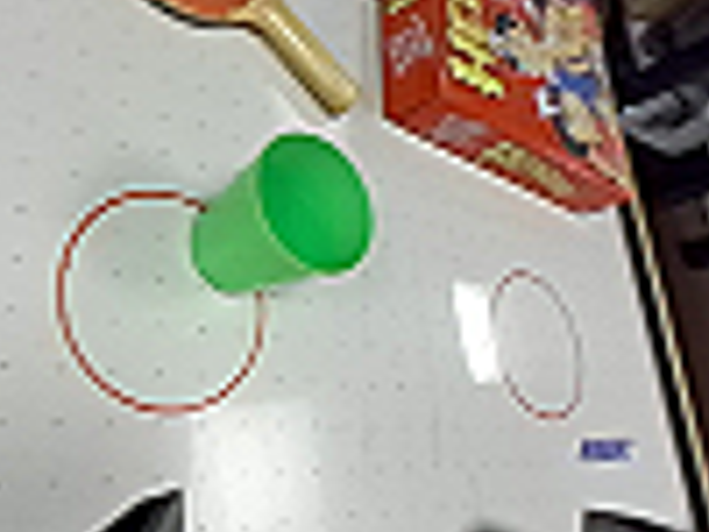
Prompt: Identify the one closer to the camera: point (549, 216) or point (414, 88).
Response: point (414, 88)

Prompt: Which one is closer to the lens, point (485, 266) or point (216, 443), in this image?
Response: point (216, 443)

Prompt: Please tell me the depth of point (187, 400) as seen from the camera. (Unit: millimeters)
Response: approximately 342 millimetres

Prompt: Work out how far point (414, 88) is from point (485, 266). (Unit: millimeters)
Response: approximately 158 millimetres

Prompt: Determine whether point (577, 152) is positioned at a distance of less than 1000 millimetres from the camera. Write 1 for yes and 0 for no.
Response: 1

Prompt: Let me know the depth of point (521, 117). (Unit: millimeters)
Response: approximately 552 millimetres

